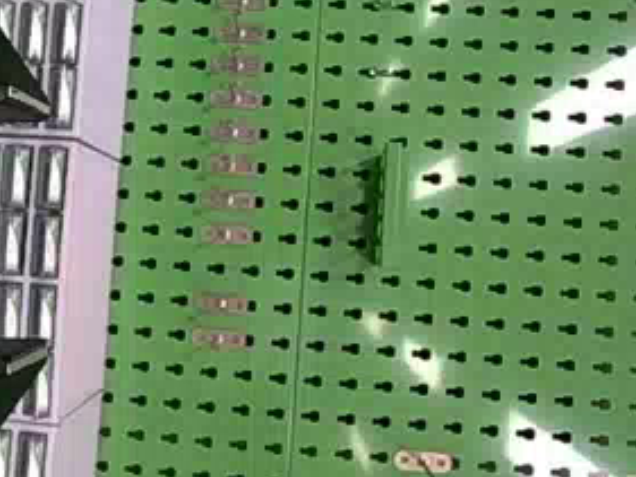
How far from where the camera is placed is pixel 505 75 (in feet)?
2.38

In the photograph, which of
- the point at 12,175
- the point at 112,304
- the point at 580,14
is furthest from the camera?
the point at 580,14

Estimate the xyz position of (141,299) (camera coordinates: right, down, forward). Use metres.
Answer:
(-0.264, 0.092, 0.705)

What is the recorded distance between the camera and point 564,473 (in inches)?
28.55

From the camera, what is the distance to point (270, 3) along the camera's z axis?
718 mm

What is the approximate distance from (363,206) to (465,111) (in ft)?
0.66

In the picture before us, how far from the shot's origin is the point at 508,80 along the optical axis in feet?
2.41

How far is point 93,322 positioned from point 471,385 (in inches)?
20.76

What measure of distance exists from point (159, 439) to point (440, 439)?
15.55 inches

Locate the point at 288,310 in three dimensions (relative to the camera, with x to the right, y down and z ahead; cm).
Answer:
(-4.5, 10.5, 71.3)

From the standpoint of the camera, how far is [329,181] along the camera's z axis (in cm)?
70.5

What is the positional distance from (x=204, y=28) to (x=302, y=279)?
39.9 centimetres

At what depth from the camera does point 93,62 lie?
572 mm

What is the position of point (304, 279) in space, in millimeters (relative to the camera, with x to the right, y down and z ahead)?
(-21, 58, 700)

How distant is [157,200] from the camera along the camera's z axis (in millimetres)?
712

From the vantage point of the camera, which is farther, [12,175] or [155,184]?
[155,184]

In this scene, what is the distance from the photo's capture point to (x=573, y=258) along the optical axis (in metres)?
0.73

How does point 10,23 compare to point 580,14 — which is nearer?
point 10,23

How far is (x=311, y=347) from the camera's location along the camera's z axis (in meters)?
0.71

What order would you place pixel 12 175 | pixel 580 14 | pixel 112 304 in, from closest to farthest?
pixel 12 175 → pixel 112 304 → pixel 580 14

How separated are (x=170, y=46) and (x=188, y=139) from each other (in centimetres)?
14.3

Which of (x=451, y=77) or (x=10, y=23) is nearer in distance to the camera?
(x=10, y=23)

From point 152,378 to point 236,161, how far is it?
1.102ft
